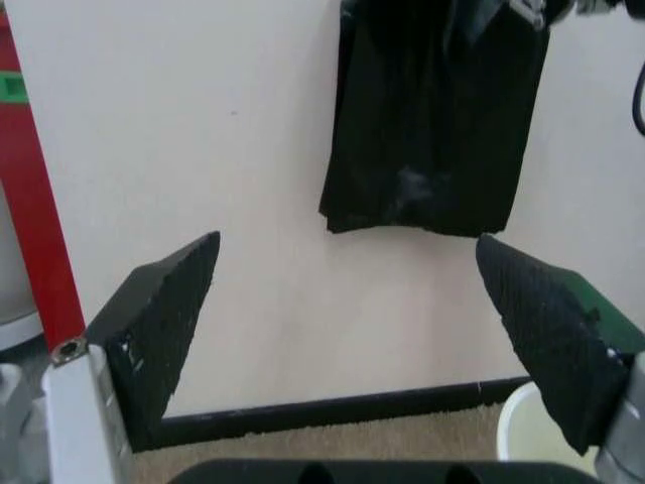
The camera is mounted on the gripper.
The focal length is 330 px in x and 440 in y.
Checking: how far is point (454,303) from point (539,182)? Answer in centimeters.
22.9 cm.
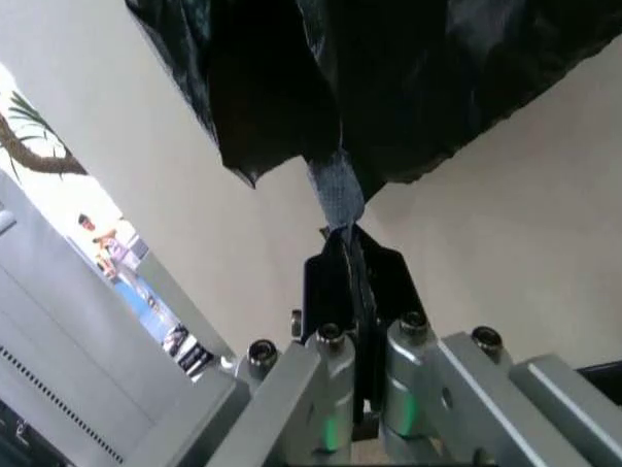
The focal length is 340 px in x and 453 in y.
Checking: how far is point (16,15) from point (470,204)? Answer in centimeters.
64.6 cm.
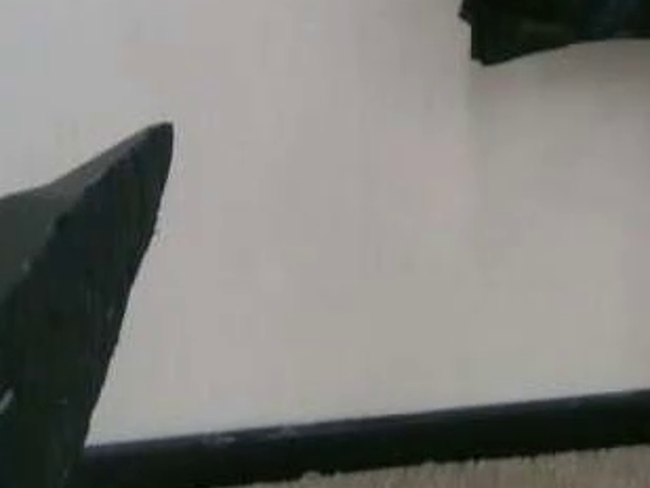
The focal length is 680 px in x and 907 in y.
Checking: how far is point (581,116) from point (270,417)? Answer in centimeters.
37.4 cm.
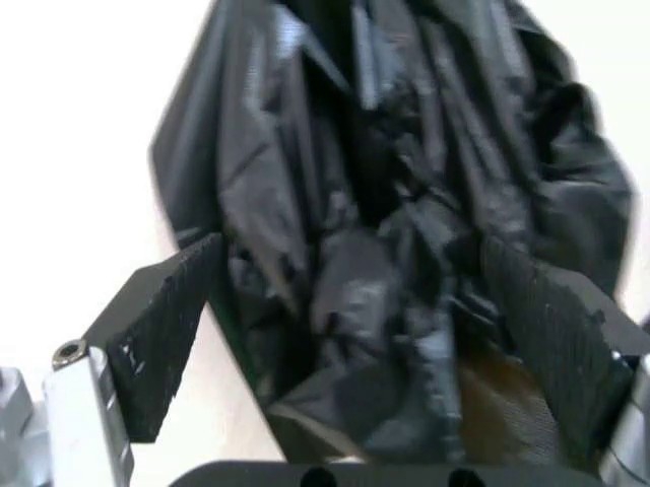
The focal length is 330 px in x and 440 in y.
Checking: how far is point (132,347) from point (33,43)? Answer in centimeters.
21.1 cm.
